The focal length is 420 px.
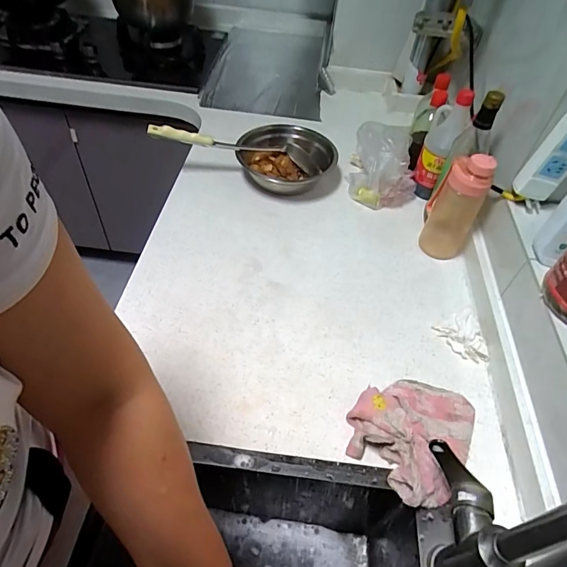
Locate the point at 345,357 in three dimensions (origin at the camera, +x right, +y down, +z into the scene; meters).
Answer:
(0.093, 0.111, 0.622)

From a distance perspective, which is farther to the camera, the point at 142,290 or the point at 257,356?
the point at 142,290

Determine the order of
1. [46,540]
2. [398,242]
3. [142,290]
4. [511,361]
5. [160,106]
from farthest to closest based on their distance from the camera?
1. [160,106]
2. [398,242]
3. [142,290]
4. [511,361]
5. [46,540]

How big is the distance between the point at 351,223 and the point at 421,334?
27.7cm

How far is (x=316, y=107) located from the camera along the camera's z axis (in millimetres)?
1426

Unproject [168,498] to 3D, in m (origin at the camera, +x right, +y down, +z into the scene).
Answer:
(-0.091, 0.169, 0.327)

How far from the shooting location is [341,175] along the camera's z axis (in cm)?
95.1

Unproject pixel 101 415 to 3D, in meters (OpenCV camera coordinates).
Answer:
(-0.134, 0.098, 0.307)

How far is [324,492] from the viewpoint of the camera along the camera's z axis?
1.820 feet

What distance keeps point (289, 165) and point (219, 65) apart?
748 millimetres

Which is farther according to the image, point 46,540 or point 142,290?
point 142,290

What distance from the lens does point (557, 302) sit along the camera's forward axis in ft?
1.78

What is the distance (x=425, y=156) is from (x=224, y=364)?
0.63 meters

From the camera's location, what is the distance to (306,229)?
2.613 feet

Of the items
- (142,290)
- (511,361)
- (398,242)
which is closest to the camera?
(511,361)

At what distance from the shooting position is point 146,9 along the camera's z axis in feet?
4.11

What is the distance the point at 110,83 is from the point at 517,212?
3.687ft

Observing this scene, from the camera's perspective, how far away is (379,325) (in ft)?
2.21

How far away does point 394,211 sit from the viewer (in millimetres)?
895

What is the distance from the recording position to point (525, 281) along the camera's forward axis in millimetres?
636

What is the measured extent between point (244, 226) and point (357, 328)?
296mm

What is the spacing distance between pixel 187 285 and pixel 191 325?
7.8cm

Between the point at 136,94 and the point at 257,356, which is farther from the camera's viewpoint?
the point at 136,94
